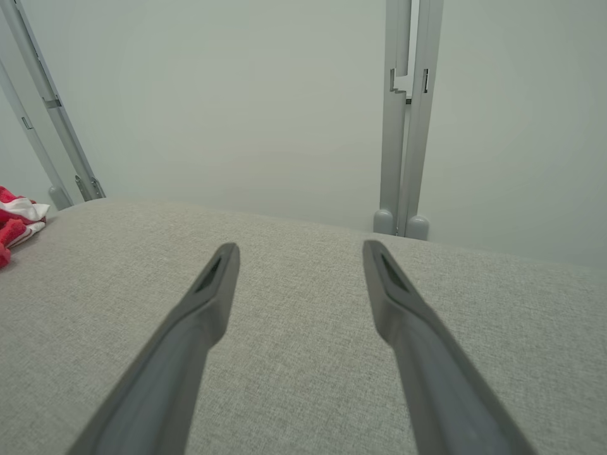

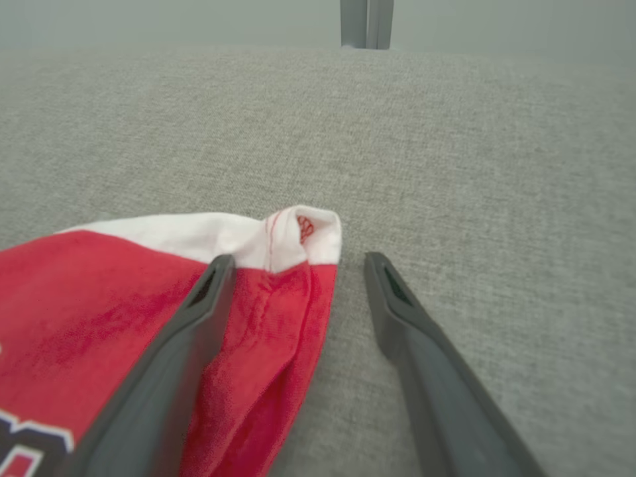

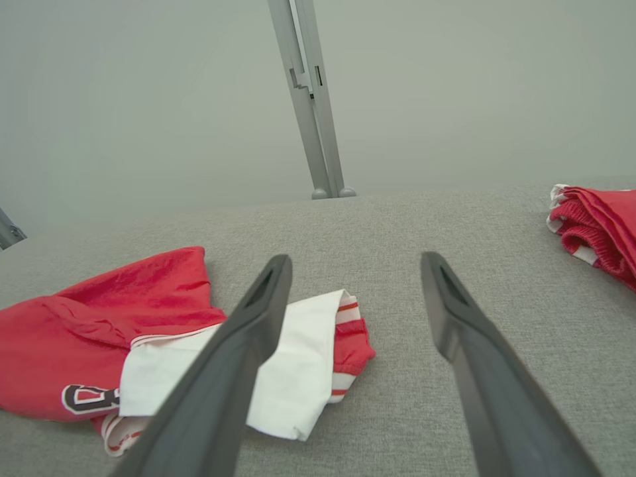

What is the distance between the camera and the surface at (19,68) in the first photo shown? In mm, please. Roughly 823 millimetres.
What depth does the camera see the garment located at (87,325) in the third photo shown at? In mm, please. Approximately 270 millimetres.
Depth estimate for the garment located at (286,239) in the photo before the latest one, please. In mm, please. The garment located at (286,239) in the photo before the latest one sits about 96 millimetres away.
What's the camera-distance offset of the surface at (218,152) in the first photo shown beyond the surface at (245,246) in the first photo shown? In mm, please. The surface at (218,152) in the first photo shown is farther by 412 millimetres.
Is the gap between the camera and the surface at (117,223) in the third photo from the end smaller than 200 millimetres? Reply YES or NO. NO
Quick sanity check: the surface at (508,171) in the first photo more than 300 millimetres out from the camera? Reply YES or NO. YES
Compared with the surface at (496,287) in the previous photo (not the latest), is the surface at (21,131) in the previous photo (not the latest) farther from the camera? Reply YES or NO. YES
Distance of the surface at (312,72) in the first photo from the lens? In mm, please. I'd say 568 millimetres.
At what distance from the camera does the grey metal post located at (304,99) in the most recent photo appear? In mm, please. That's 674 millimetres.
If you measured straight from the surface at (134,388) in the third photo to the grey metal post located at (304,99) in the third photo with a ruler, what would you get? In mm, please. My estimate is 611 millimetres.
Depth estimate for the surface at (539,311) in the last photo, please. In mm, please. Roughly 233 millimetres.
